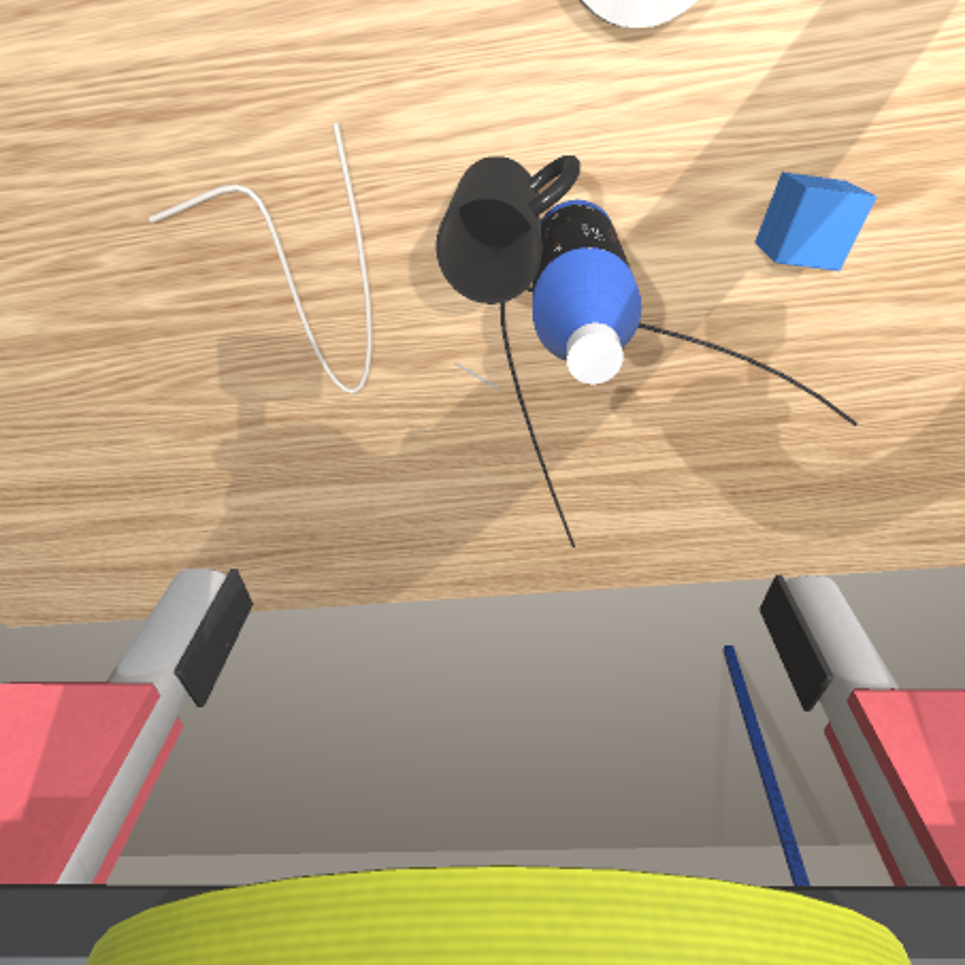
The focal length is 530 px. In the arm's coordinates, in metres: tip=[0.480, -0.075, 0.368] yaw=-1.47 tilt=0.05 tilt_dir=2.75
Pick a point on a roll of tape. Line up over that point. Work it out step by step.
Roll of tape: pixel (661, 1)
Going straight down, the gripper lands at: (526, 154)
Offset right in the picture ~ 0.079 m
Offset up in the picture ~ 0.084 m
Picture right, in the arm's axes = (cos(yaw), sin(yaw)) = (cos(-1.47), sin(-1.47)) = (0.101, -0.995)
Picture up, in the arm's axes = (-sin(yaw), cos(yaw)) = (0.995, 0.101)
Move = offset right * picture right + offset up * picture up = 0.079 * (0.101, -0.995) + 0.084 * (0.995, 0.101) = (0.092, -0.070) m
Target = tip + move = (0.480, -0.075) + (0.092, -0.070) = (0.572, -0.145) m
Distance to move = sqrt(0.092**2 + (-0.070)**2) = 0.116 m
Lined up before the move (within 0.02 m)? 0.116 >= 0.02, so no
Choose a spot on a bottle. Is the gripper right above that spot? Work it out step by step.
Bottle: pixel (584, 290)
Going straight down, the gripper lands at: (526, 154)
Offset right in the picture ~ 0.036 m
Offset up in the picture ~ -0.040 m
Picture right, in the arm's axes = (cos(yaw), sin(yaw)) = (cos(-1.47), sin(-1.47)) = (0.101, -0.995)
Picture up, in the arm's axes = (-sin(yaw), cos(yaw)) = (0.995, 0.101)
Move = offset right * picture right + offset up * picture up = 0.036 * (0.101, -0.995) + (-0.040) * (0.995, 0.101) = (-0.036, -0.040) m
Target = tip + move = (0.480, -0.075) + (-0.036, -0.040) = (0.444, -0.115) m
Distance to move = sqrt((-0.036)**2 + (-0.040)**2) = 0.054 m
Lined up (within 0.02 m)? 0.054 >= 0.02, so no
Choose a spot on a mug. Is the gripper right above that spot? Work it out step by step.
Mug: pixel (497, 229)
Going straight down, the gripper lands at: (526, 154)
Offset right in the picture ~ -0.021 m
Offset up in the picture ~ -0.050 m
Picture right, in the arm's axes = (cos(yaw), sin(yaw)) = (cos(-1.47), sin(-1.47)) = (0.101, -0.995)
Picture up, in the arm's axes = (-sin(yaw), cos(yaw)) = (0.995, 0.101)
Move = offset right * picture right + offset up * picture up = -0.021 * (0.101, -0.995) + (-0.050) * (0.995, 0.101) = (-0.052, 0.016) m
Target = tip + move = (0.480, -0.075) + (-0.052, 0.016) = (0.428, -0.059) m
Distance to move = sqrt((-0.052)**2 + 0.016**2) = 0.054 m
Lined up (within 0.02 m)? 0.054 >= 0.02, so no
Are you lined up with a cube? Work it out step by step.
Cube: pixel (812, 220)
Going straight down, the gripper lands at: (526, 154)
Offset right in the picture ~ 0.202 m
Offset up in the picture ~ -0.026 m
Picture right, in the arm's axes = (cos(yaw), sin(yaw)) = (cos(-1.47), sin(-1.47)) = (0.101, -0.995)
Picture up, in the arm's axes = (-sin(yaw), cos(yaw)) = (0.995, 0.101)
Move = offset right * picture right + offset up * picture up = 0.202 * (0.101, -0.995) + (-0.026) * (0.995, 0.101) = (-0.005, -0.204) m
Target = tip + move = (0.480, -0.075) + (-0.005, -0.204) = (0.475, -0.279) m
Distance to move = sqrt((-0.005)**2 + (-0.204)**2) = 0.204 m
Lined up (within 0.02 m)? 0.204 >= 0.02, so no
